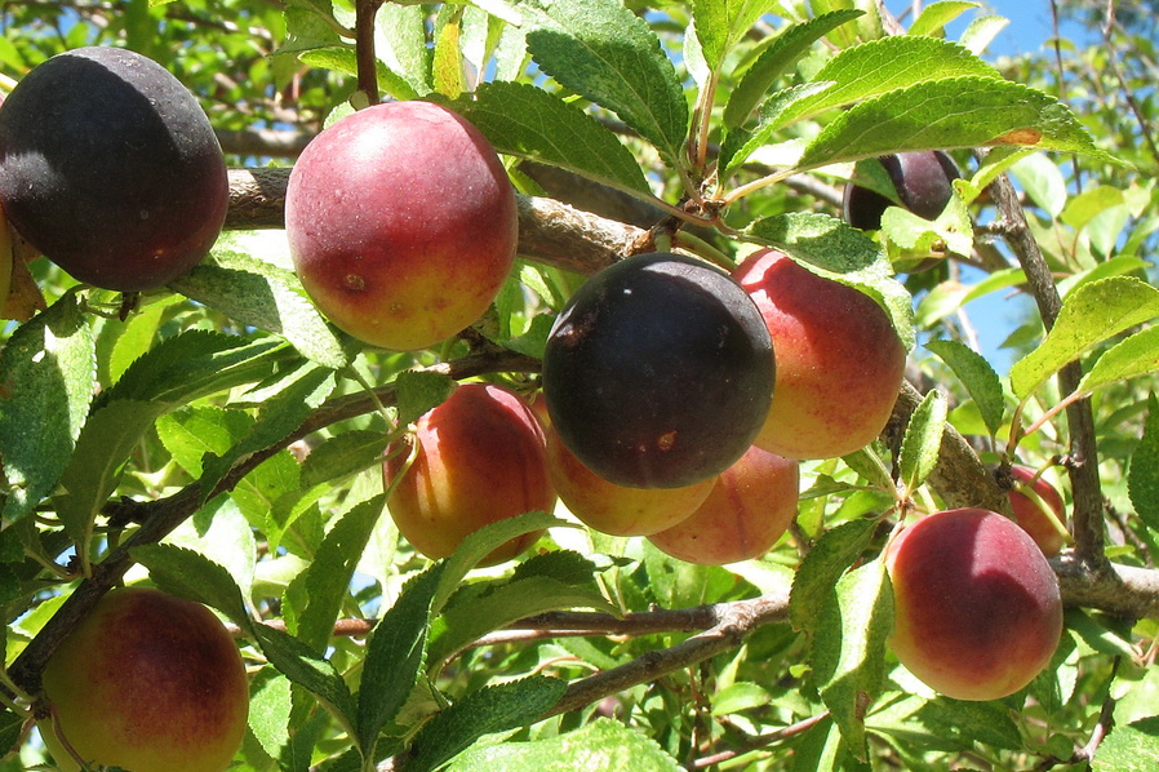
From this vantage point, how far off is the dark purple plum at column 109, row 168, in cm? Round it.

Roughly 21 centimetres.

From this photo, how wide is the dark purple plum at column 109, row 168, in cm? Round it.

Roughly 3 centimetres.

